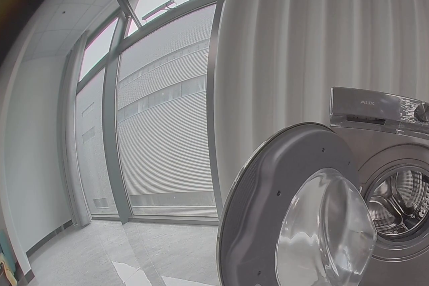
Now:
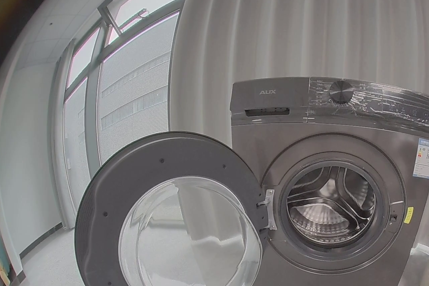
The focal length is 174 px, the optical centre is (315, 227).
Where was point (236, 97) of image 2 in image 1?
[338, 103]
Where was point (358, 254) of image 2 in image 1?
[418, 243]
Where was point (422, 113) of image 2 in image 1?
out of view
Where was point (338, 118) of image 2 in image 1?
[420, 133]
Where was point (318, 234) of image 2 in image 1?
[379, 227]
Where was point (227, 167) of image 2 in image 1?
[349, 164]
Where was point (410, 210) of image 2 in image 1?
out of view
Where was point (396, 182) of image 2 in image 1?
out of view
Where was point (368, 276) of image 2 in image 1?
[423, 263]
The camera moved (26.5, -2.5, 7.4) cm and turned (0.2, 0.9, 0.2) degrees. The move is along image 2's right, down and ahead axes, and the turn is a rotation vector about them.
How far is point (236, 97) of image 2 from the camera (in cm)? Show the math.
Same point in image 1: (338, 103)
Lens distortion: too large to triangulate
Depth by eye: about 36.6 cm
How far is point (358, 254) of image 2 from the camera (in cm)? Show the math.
Same point in image 1: (418, 243)
Lens distortion: too large to triangulate
Depth by eye: about 57.1 cm
